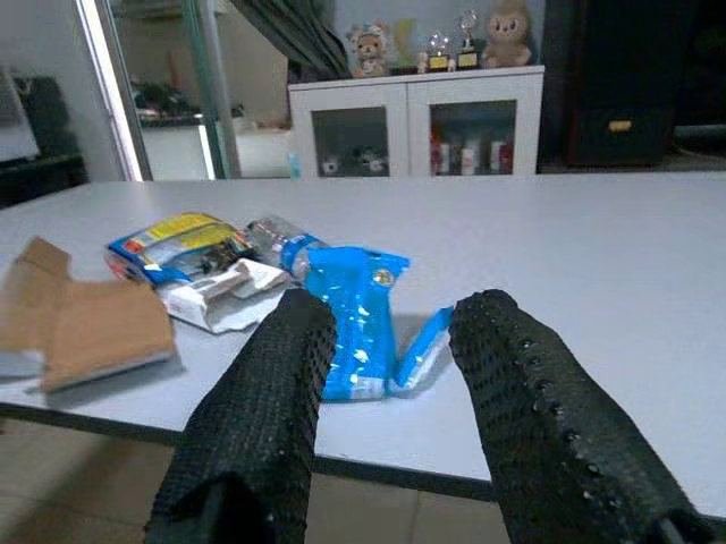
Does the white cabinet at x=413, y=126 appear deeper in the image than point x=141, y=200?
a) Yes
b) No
a
